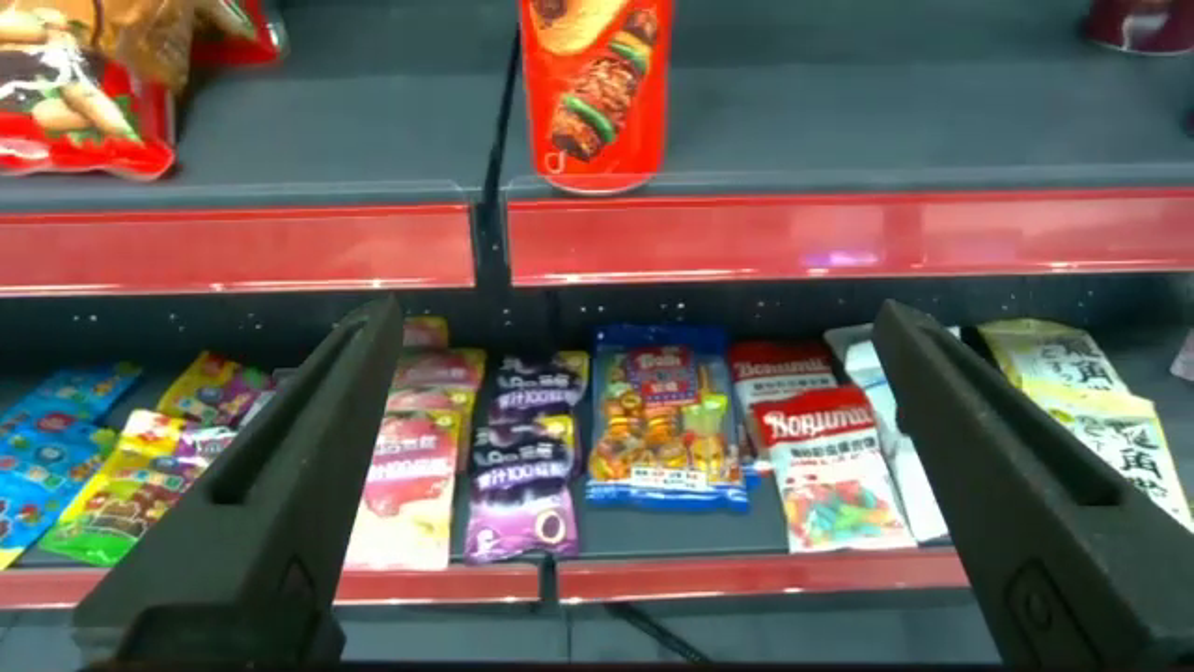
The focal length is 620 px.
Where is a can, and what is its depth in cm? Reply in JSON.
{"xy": [594, 40], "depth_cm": 23.9}
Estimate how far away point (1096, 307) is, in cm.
77.6
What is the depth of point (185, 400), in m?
0.717
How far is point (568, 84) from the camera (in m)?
0.255
